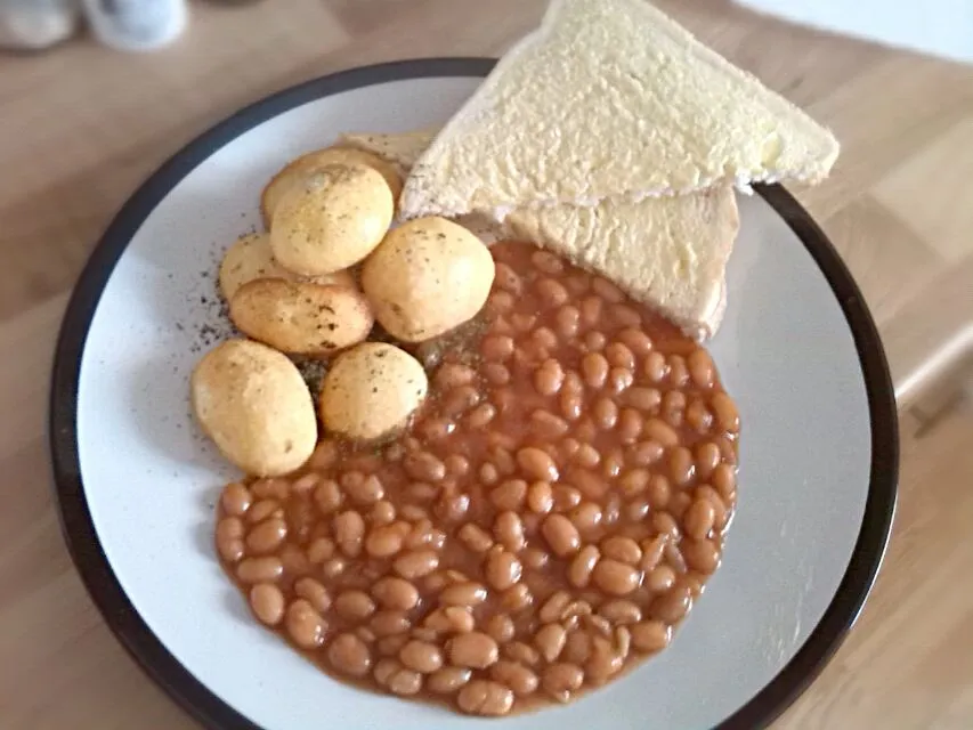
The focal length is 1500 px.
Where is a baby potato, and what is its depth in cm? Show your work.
Pixel: (301, 315)
Opposite edges: (229, 308), (373, 323)
Size in pixels = √((373 - 229)² + (323 - 308)²) = 145 px
Actual size ≈ 4.6 cm
Distance from the camera = focal length · actual size / size in pixels = 1500 · 4.6 / 145 = 47.6 cm
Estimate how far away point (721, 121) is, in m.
0.54
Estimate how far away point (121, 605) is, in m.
0.44
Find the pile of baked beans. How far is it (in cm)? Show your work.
Pixel: (508, 508)
Opposite edges: (289, 640), (718, 380)
Size in pixels = √((718 - 289)² + (640 - 380)²) = 502 px
Actual size ≈ 15.7 cm
Distance from the camera = focal length · actual size / size in pixels = 1500 · 15.7 / 502 = 46.9 cm
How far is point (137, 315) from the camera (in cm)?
49.2
